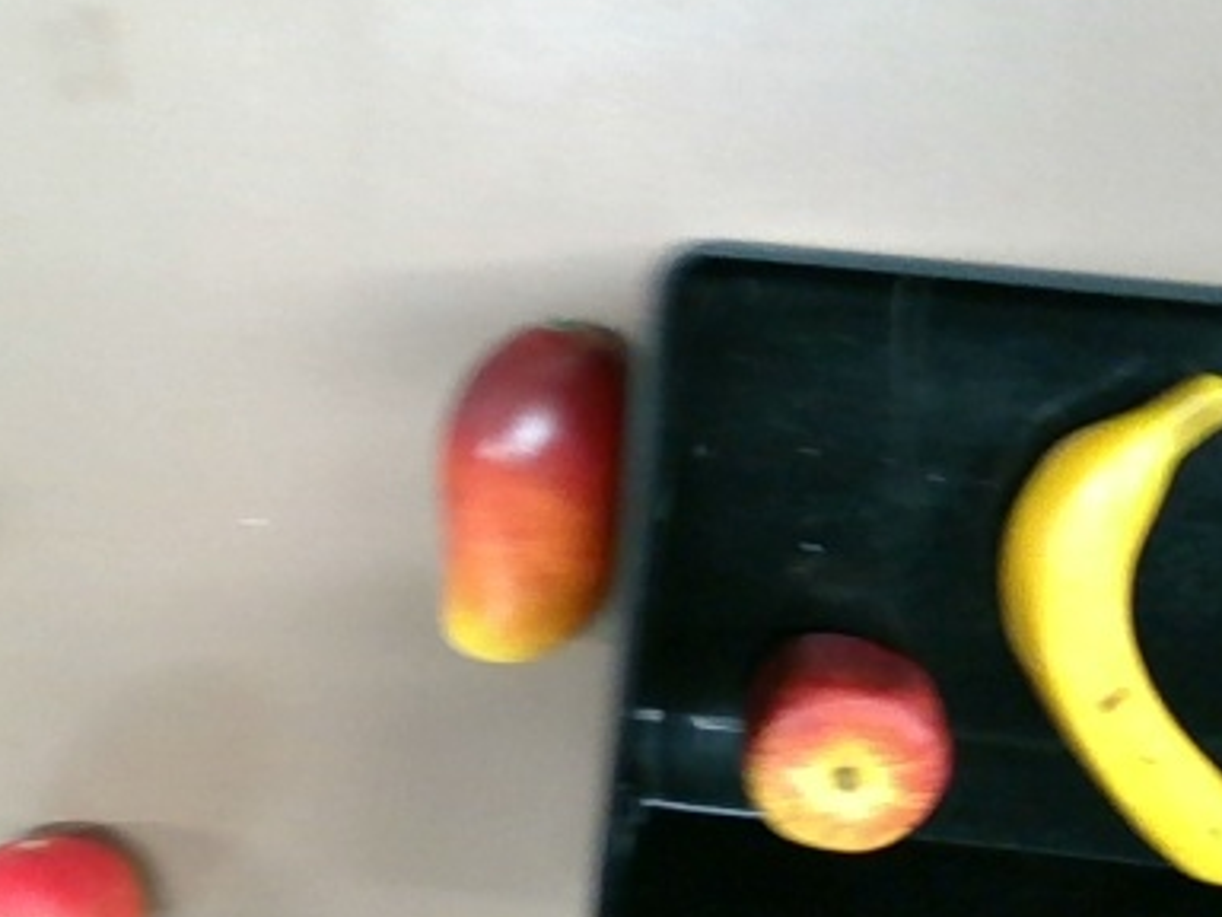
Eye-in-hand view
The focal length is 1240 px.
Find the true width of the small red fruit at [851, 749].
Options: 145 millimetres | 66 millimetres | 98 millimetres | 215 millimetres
66 millimetres

